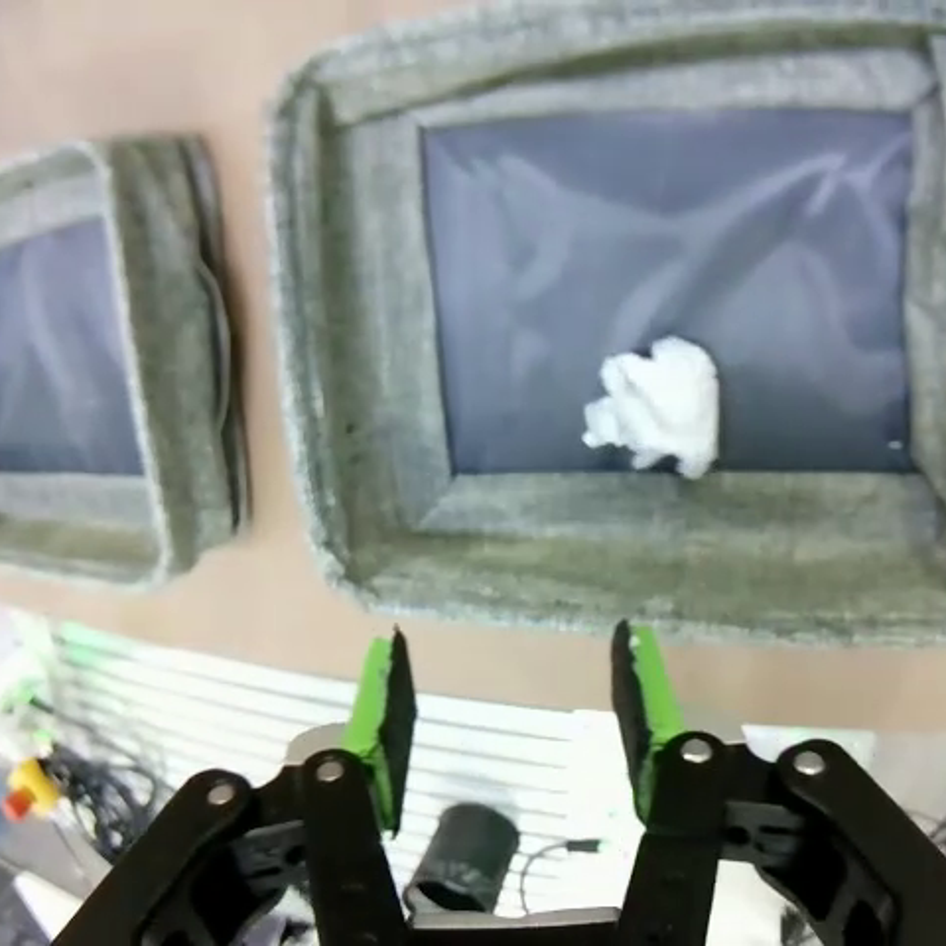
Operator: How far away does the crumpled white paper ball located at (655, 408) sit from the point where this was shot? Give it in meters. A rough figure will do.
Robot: Around 0.28 meters
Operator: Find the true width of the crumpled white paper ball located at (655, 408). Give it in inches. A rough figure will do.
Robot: Around 2 inches
